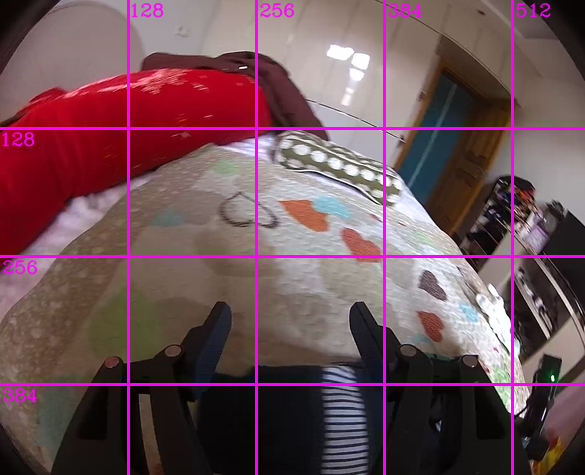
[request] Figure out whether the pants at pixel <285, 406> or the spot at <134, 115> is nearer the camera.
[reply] The pants at pixel <285, 406>, I think.
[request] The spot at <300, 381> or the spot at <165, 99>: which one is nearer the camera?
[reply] The nearer one is the spot at <300, 381>.
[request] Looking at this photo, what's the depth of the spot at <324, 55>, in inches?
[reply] Somewhere near 58.2 in.
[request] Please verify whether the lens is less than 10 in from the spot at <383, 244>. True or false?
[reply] False.
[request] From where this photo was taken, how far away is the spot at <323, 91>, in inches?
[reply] It's roughly 65.8 in from the lens.
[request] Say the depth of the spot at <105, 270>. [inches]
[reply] Looks like 7.2 in.
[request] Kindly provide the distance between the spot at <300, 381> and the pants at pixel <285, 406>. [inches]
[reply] Around 0.9 in, point to point.
